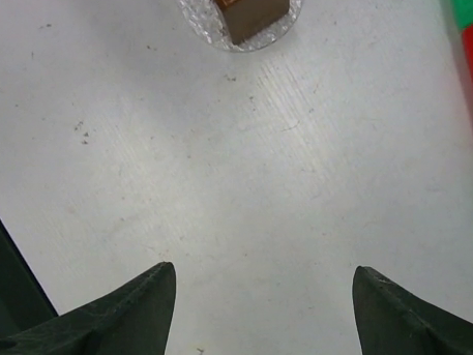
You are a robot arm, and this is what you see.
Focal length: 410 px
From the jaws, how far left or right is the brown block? left by 1.0 cm
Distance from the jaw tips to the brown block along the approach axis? 24.4 cm
